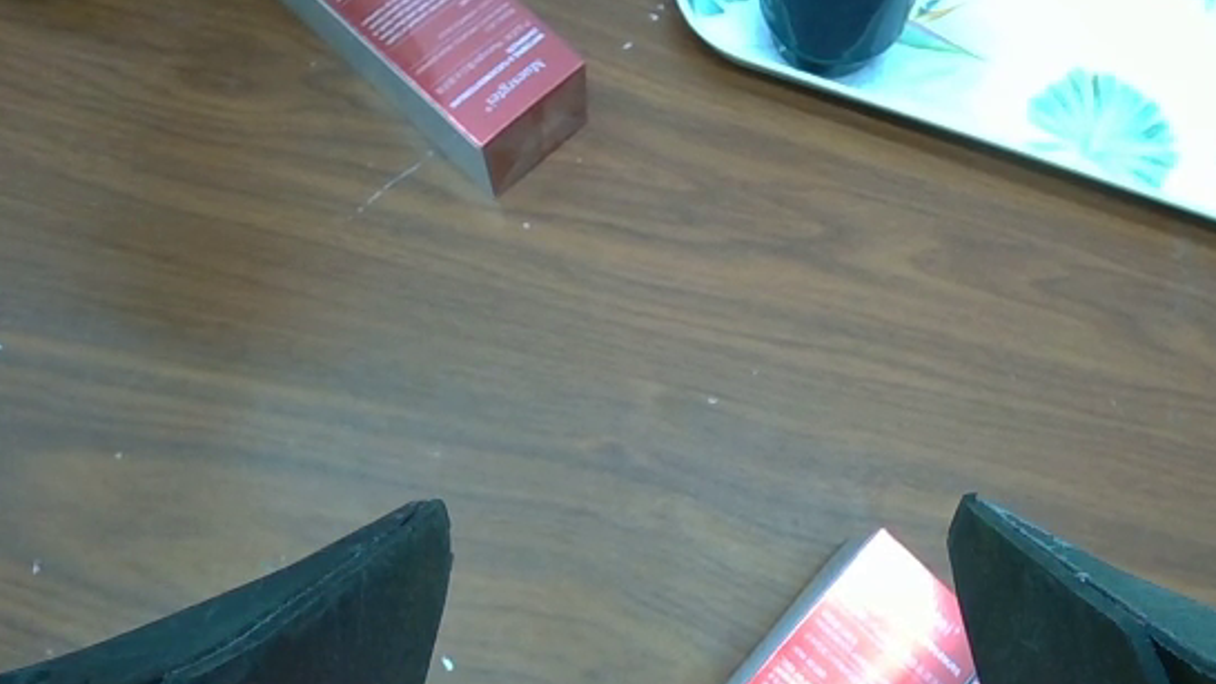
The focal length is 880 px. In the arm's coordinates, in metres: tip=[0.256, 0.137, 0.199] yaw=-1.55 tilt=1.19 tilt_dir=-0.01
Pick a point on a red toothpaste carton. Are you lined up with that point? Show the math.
Red toothpaste carton: pixel (413, 12)
Going straight down, the gripper lands at: (662, 614)
Error right in the image ≈ -0.101 m
Error up in the image ≈ 0.222 m
Image right, in the arm's axes = (cos(yaw), sin(yaw)) = (cos(-1.55), sin(-1.55)) = (0.021, -1.000)
Image up, in the arm's axes = (-sin(yaw), cos(yaw)) = (1.000, 0.021)
Move = error right * image right + error up * image up = -0.101 * (0.021, -1.000) + 0.222 * (1.000, 0.021) = (0.220, 0.106) m
New position = tip + move = (0.256, 0.137) + (0.220, 0.106) = (0.476, 0.243) m
Length of the move = sqrt(0.220^2 + 0.106^2) = 0.244 m
Lined up (within 0.02 m)? 0.244 >= 0.02, so no
